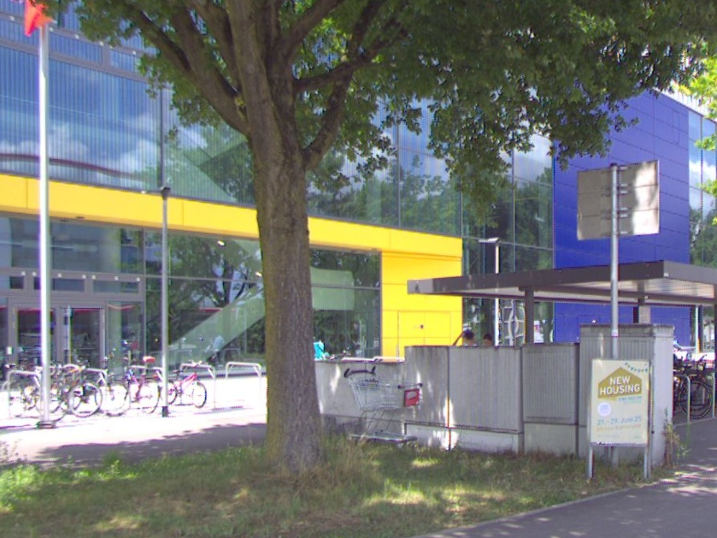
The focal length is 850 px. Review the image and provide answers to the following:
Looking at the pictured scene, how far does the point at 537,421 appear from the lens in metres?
10.5

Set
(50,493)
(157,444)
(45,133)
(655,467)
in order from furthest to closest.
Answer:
(45,133), (157,444), (655,467), (50,493)

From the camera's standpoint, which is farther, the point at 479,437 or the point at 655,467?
the point at 479,437

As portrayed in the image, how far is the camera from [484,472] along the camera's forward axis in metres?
9.07

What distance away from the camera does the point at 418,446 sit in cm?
1150

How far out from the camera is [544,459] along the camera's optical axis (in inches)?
397

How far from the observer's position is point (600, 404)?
867 cm

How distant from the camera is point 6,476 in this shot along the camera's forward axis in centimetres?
852

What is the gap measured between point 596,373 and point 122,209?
58.2 ft

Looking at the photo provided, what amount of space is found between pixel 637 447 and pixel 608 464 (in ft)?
2.83

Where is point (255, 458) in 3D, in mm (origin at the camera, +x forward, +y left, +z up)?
(7732, 938, -1657)

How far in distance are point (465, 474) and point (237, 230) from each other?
18.6 meters

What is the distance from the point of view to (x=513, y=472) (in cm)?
899

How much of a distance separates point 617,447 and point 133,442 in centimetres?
690

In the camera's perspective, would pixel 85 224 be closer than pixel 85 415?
No

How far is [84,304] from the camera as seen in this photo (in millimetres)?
24026

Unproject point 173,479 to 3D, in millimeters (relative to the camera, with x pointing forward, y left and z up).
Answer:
(8033, 1726, -1909)

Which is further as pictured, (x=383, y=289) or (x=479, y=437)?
(x=383, y=289)

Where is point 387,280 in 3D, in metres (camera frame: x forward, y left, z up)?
(32.92, -1.16, -0.47)

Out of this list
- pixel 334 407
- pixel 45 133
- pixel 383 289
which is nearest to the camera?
pixel 334 407

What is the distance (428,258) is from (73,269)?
14.7m

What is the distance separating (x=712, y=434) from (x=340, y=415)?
569cm

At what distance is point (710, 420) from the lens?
14.9 metres
